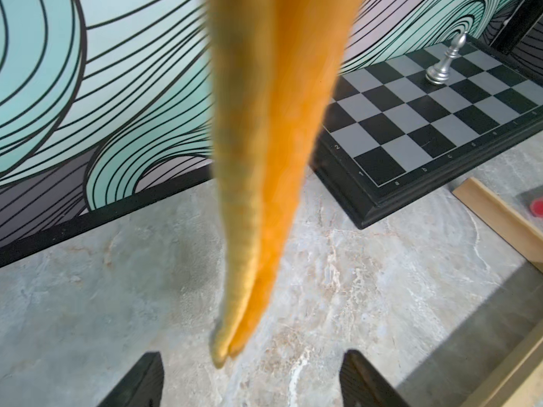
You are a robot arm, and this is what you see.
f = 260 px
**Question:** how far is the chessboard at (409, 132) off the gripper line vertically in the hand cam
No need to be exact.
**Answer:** Go 34 mm up.

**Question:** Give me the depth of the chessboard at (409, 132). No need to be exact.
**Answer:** It's about 297 mm away.

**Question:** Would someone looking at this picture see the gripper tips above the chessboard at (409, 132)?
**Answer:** No.

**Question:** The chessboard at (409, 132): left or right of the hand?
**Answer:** Pretty sure it's right.

